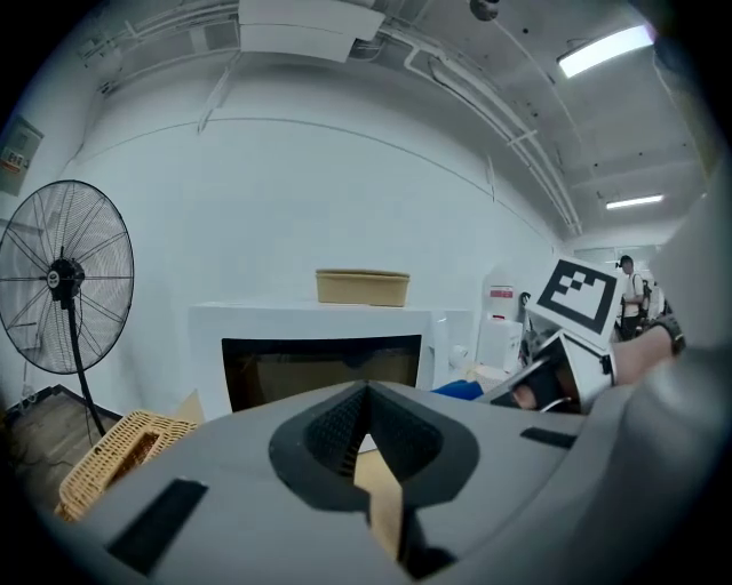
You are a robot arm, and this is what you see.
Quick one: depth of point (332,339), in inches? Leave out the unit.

8.3

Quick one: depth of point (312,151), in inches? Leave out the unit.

35.8

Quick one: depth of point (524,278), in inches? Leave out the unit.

66.5

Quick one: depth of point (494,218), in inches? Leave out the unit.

58.3

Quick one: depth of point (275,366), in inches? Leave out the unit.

7.4

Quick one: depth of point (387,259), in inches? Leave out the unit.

41.6

